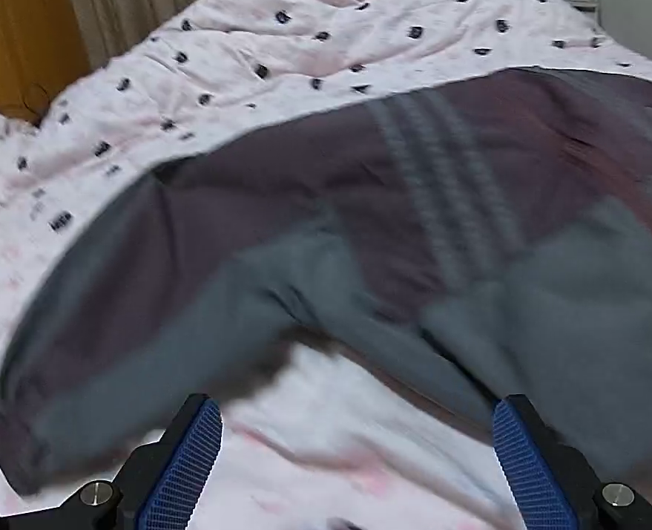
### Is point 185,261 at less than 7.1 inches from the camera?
no

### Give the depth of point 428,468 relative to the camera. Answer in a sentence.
Point 428,468 lies at roughly 7.4 inches from the camera.

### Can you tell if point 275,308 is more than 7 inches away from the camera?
yes

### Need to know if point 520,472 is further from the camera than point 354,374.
no

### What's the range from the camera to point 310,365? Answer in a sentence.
The z-distance from the camera to point 310,365 is 9.9 inches.

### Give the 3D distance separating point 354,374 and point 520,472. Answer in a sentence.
The real-world distance between point 354,374 and point 520,472 is approximately 6.1 inches.

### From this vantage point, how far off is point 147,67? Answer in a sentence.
Relative to the camera, point 147,67 sits at a depth of 30.7 inches.

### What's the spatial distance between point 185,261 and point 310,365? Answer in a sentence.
Point 310,365 lies at a distance from point 185,261 of about 4.3 inches.

